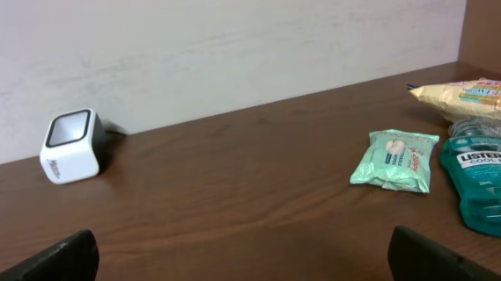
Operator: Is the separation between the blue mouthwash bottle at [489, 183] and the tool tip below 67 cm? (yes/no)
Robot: yes
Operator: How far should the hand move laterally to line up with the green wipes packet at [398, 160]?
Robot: right: 18.3 cm
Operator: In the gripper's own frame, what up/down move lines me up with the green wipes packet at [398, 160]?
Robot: down: 7.4 cm
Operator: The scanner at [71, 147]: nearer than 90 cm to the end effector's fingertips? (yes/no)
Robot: yes
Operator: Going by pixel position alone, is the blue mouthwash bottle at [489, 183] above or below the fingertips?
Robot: above
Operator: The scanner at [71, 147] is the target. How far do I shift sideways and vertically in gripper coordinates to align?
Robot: left: 26.8 cm, down: 10.9 cm
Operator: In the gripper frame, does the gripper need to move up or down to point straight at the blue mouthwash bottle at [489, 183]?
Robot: down
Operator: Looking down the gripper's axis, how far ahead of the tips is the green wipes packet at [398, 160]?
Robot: 22.7 cm
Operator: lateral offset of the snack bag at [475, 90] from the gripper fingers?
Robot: right: 28.6 cm
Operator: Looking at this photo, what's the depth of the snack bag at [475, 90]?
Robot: 34.4 cm
